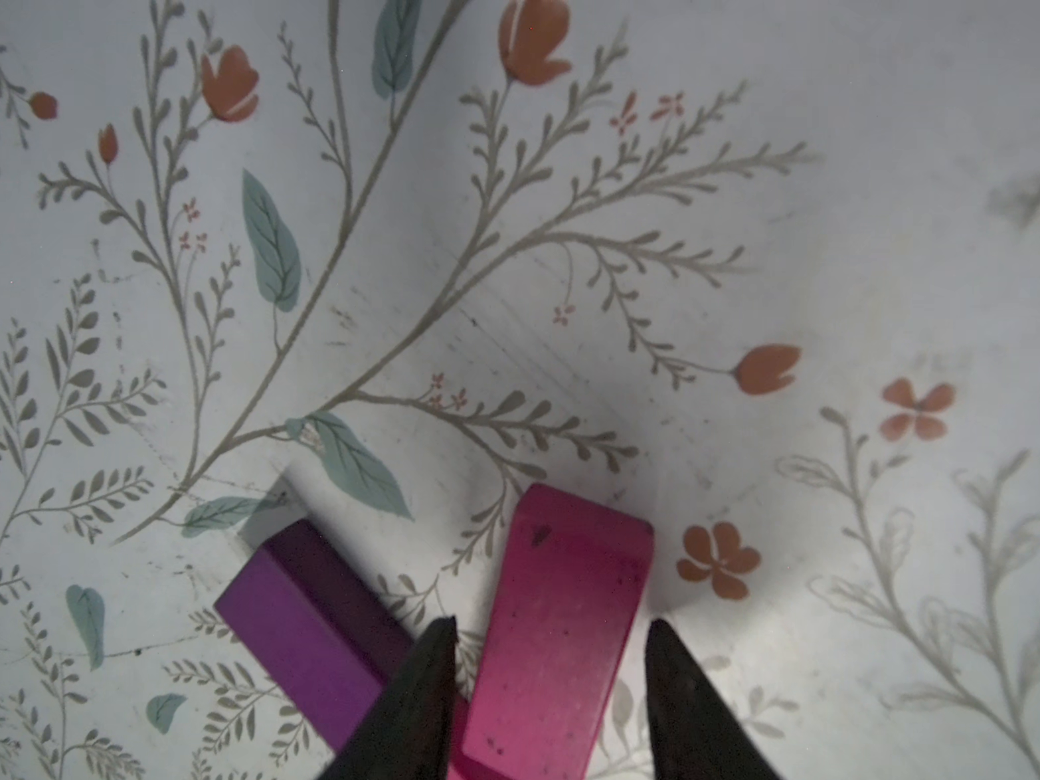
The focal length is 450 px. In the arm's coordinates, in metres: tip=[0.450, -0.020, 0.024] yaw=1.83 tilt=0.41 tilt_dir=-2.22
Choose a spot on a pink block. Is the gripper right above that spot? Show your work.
Pink block: pixel (569, 565)
Spot straight below the gripper: (555, 646)
Offset right in the image ≈ 0.004 m
Offset up in the image ≈ 0.019 m
Image right, in the arm's axes = (cos(yaw), sin(yaw)) = (cos(1.83), sin(1.83)) = (-0.256, 0.967)
Image up, in the arm's axes = (-sin(yaw), cos(yaw)) = (-0.967, -0.256)
Move = offset right × image right + offset up × image up = 0.004 × (-0.256, 0.967) + 0.019 × (-0.967, -0.256) = (-0.019, -0.001) m
New position = tip + move = (0.450, -0.020) + (-0.019, -0.001) = (0.431, -0.021) m
Length of the move = √((-0.019)² + (-0.001)²) = 0.019 m
Lined up (within 0.02 m)? 0.019 < 0.02, so yes
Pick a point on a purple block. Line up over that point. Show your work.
Purple block: pixel (294, 606)
Spot straight below the gripper: (555, 646)
Offset right in the image ≈ -0.066 m
Offset up in the image ≈ -0.002 m
Image right, in the arm's axes = (cos(yaw), sin(yaw)) = (cos(1.83), sin(1.83)) = (-0.256, 0.967)
Image up, in the arm's axes = (-sin(yaw), cos(yaw)) = (-0.967, -0.256)
Move = offset right × image right + offset up × image up = -0.066 × (-0.256, 0.967) + (-0.002) × (-0.967, -0.256) = (0.019, -0.063) m
New position = tip + move = (0.450, -0.020) + (0.019, -0.063) = (0.469, -0.083) m
Length of the move = √(0.019² + (-0.063)²) = 0.066 m
Lined up before the move (within 0.02 m)? 0.066 ≥ 0.02, so no
